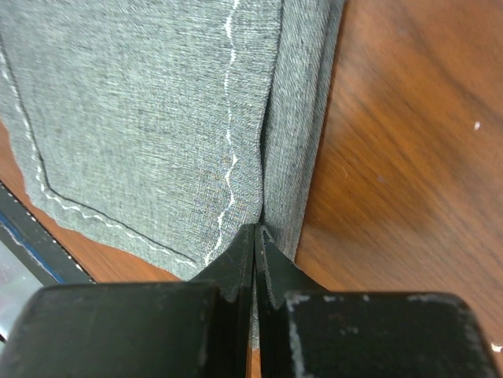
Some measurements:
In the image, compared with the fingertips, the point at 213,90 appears higher.
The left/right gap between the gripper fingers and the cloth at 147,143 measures 60 millimetres to the left.
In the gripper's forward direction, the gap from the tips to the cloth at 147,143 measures 49 millimetres.
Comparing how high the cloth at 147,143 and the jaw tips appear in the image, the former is higher.
